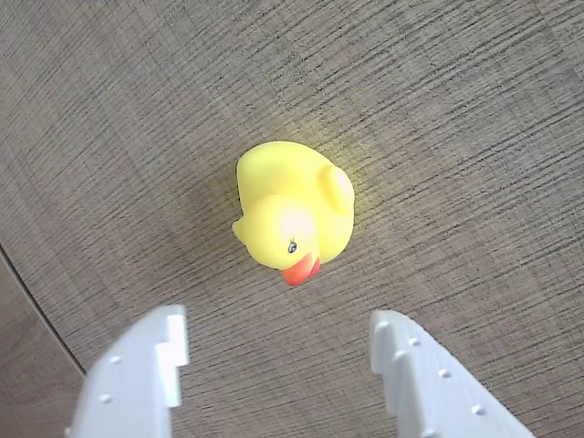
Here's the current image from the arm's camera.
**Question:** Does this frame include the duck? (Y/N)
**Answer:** Y.

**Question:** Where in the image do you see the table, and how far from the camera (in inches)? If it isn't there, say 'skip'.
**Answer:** (475, 110), 5.0 in

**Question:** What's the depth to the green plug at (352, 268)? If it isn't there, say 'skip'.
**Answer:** skip

